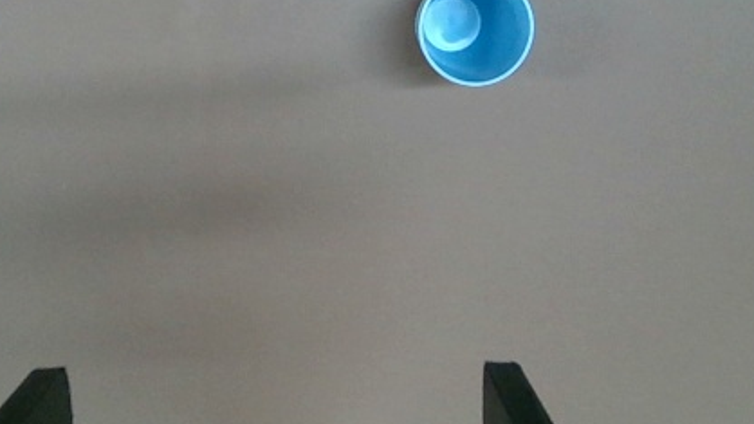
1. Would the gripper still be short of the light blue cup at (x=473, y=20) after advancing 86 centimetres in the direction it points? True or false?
False
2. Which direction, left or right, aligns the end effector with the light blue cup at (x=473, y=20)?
Right
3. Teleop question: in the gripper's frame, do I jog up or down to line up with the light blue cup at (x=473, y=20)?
Up
